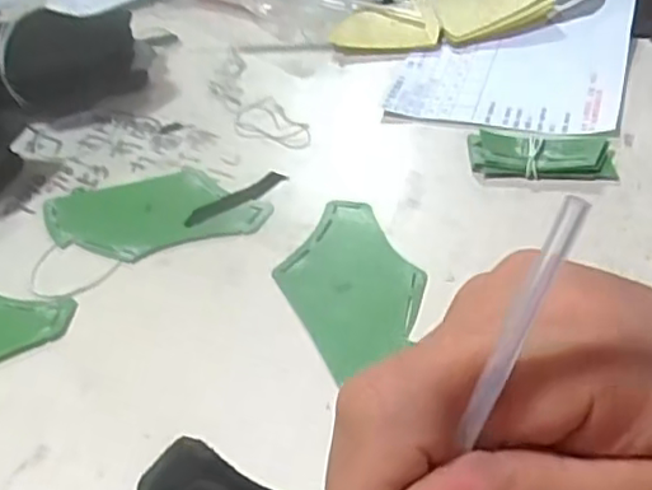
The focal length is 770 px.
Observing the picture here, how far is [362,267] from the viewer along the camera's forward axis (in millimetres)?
395

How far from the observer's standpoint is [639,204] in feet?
1.326

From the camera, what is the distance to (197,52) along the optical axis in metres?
0.580

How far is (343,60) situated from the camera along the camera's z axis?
0.547 m

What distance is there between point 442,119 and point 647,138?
12.1 centimetres

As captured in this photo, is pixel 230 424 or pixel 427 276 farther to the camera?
pixel 427 276

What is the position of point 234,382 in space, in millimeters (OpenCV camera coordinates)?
(-42, 64, 356)

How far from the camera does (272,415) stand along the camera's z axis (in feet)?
1.118

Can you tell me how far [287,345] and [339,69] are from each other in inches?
9.66

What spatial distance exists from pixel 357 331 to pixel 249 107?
21.6 cm

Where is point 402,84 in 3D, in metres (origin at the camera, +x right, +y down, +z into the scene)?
(0.051, -0.107, 0.514)

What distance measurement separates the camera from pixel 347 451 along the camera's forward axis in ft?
0.442

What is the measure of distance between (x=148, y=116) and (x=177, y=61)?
68 millimetres

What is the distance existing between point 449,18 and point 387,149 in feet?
0.483

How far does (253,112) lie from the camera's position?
515 millimetres

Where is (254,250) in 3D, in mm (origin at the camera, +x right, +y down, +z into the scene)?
(-39, 3, 420)

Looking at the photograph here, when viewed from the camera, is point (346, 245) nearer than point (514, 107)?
Yes

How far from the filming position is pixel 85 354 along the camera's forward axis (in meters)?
0.377

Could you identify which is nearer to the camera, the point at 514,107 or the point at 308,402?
the point at 308,402

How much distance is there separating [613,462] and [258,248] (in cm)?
29.5

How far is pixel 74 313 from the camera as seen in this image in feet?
1.306

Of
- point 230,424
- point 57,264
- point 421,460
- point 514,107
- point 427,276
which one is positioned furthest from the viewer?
point 514,107

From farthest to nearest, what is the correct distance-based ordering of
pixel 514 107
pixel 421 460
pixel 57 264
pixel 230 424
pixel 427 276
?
pixel 514 107
pixel 57 264
pixel 427 276
pixel 230 424
pixel 421 460
